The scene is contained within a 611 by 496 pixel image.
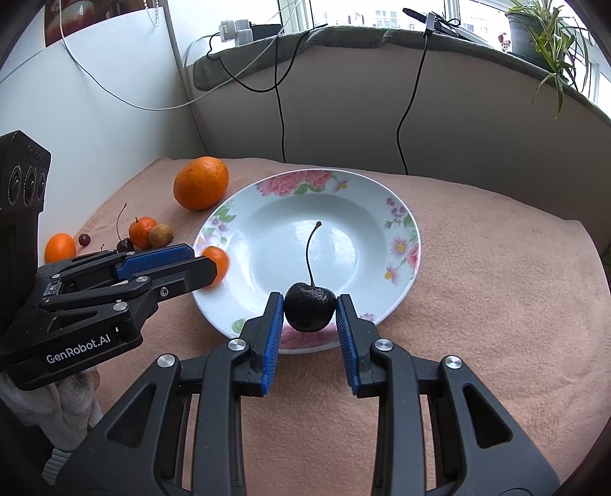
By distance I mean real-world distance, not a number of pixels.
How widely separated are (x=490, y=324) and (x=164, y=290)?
21.4 cm

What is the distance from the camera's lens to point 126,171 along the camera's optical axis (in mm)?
370

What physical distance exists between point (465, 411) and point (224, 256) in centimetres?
15.7

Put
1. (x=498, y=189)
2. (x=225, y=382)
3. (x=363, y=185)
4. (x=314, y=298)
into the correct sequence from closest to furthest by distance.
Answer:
(x=225, y=382) < (x=314, y=298) < (x=363, y=185) < (x=498, y=189)

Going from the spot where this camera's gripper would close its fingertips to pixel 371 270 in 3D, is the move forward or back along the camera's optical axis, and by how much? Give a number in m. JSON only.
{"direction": "forward", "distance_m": 0.036}

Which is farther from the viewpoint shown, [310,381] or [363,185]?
[363,185]

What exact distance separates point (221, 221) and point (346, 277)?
12.1 cm

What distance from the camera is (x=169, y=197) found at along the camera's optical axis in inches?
12.15

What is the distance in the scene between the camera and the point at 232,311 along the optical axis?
0.478 feet

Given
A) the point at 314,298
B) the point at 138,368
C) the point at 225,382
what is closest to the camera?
the point at 225,382

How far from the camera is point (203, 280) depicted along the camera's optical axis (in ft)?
0.43

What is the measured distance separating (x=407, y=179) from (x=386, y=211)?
0.330 feet

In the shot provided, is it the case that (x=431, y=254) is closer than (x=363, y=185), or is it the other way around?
(x=431, y=254)

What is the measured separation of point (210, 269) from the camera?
0.13 meters

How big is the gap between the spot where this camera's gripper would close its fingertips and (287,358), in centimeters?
4.3

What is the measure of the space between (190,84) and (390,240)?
566mm

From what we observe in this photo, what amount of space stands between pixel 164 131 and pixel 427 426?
0.64 m

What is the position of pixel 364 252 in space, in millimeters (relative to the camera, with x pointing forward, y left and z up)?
(183, -45, -9)

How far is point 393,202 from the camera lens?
0.19 m

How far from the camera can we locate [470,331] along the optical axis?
0.13 metres

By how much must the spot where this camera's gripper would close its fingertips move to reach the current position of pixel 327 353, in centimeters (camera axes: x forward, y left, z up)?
(0.9, -1.2, -3.6)

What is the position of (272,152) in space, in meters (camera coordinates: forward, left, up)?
(0.473, 0.072, 0.188)

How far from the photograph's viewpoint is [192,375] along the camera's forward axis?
6.3cm

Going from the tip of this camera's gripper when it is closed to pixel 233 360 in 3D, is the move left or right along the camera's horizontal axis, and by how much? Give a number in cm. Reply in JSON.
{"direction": "left", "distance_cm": 2.6}

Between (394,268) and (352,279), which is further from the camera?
(352,279)

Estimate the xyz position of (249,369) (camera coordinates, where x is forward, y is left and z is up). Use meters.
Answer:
(0.069, 0.019, -0.043)

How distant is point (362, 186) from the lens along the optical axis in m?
0.21
